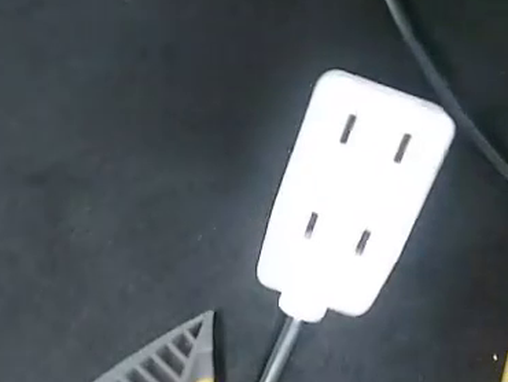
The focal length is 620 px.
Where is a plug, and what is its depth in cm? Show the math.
Position in the image: (372, 143)
Edges: (308, 320), (392, 88)
Span in the image = √((392 − 308)² + (320 − 88)²) = 247 px
Physical span ≈ 6.0 cm
Depth = focal length × physical span ÷ span in the image = 620 × 6.0 ÷ 247 = 15.1 cm
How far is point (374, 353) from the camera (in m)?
0.162
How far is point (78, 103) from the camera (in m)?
0.150
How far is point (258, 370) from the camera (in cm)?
16.6
